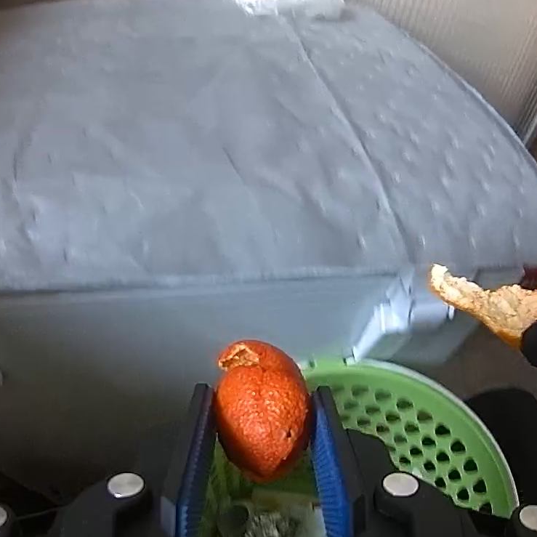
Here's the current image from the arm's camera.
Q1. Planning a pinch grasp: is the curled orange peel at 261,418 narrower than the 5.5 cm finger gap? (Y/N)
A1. Y

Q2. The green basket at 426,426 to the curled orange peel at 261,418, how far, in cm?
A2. 31.4

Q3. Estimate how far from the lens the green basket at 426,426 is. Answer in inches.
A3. 14.5

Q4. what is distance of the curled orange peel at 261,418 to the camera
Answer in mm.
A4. 107

